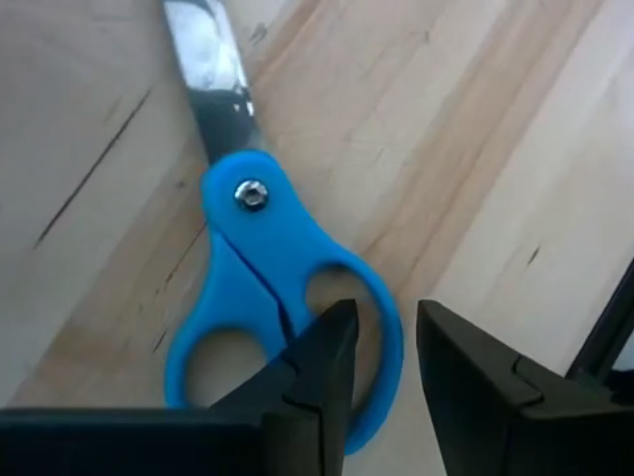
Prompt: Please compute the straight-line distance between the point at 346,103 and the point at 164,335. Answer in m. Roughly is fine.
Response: 0.06 m

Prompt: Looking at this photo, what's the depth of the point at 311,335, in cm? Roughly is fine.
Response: 8 cm

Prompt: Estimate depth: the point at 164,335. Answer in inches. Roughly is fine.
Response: 3 in

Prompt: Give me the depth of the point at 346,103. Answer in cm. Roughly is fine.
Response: 9 cm

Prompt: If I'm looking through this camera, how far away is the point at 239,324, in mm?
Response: 83 mm

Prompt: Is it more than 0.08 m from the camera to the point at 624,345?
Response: yes

